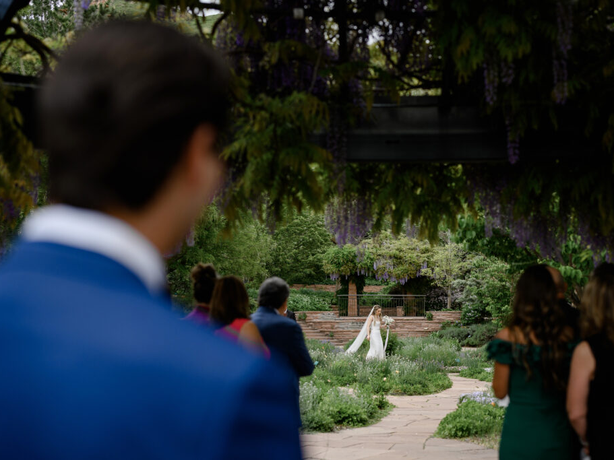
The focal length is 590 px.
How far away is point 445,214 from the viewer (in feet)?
15.5

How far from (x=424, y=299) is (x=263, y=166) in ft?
89.4

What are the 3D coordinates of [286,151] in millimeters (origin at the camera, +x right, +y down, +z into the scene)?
(-126, -492, 3695)

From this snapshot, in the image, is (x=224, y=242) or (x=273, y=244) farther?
(x=273, y=244)

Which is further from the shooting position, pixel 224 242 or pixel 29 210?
pixel 224 242

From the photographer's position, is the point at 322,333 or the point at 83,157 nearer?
the point at 83,157

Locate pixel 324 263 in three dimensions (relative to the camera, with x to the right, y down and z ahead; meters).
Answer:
(0.94, 1.81, 31.81)

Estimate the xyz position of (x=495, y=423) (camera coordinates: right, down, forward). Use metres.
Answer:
(2.92, 3.01, 9.12)

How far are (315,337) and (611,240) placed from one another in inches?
874

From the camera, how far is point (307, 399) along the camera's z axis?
9.94 meters

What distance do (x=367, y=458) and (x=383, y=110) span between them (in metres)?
5.13

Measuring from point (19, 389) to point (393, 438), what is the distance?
896 cm

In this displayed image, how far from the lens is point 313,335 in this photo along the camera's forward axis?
2659 centimetres

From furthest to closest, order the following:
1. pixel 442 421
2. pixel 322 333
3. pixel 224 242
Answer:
pixel 322 333
pixel 224 242
pixel 442 421

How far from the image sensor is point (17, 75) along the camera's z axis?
3.48 m

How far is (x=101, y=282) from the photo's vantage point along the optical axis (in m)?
0.61

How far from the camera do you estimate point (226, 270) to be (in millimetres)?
23812

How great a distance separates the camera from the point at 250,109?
3728 mm

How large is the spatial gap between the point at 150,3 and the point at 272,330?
2641mm

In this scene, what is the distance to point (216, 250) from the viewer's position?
23320 mm

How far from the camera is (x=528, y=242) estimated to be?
21.5ft

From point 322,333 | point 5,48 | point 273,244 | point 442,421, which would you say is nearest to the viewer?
point 5,48

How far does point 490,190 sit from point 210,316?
2.47m
